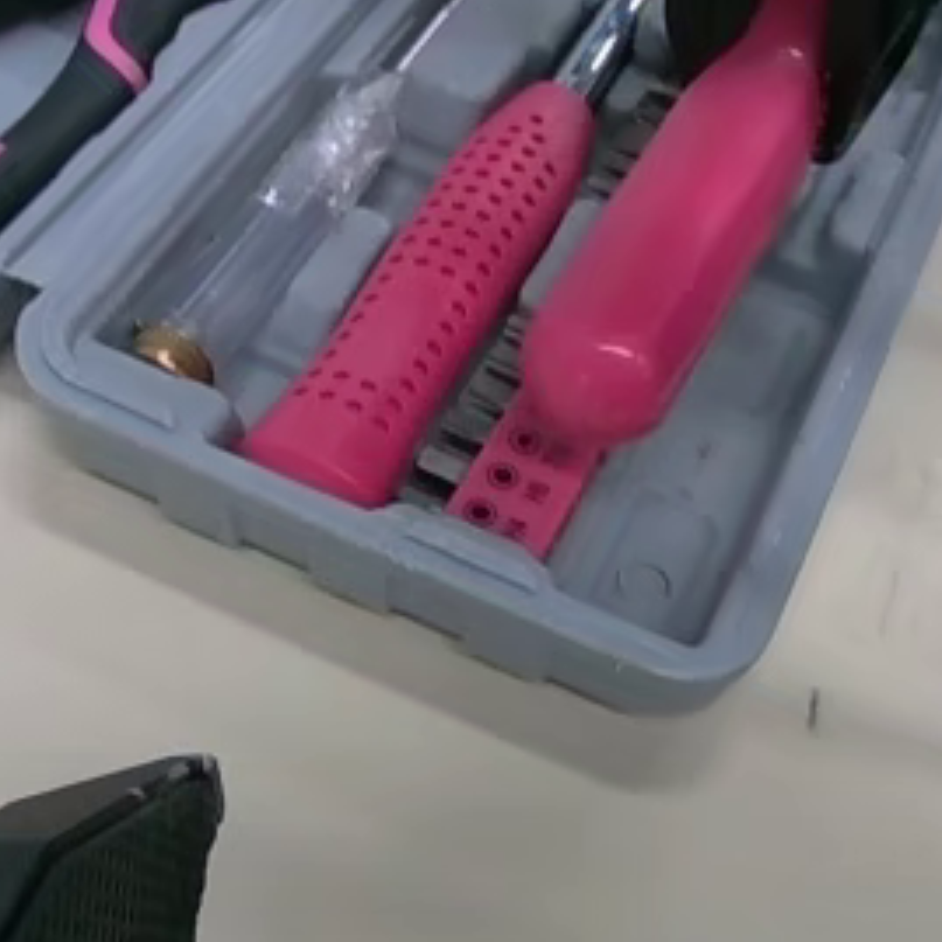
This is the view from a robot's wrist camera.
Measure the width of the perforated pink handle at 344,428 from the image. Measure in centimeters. 2.1 centimeters
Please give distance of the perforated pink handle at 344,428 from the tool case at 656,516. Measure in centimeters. 5.1 centimeters
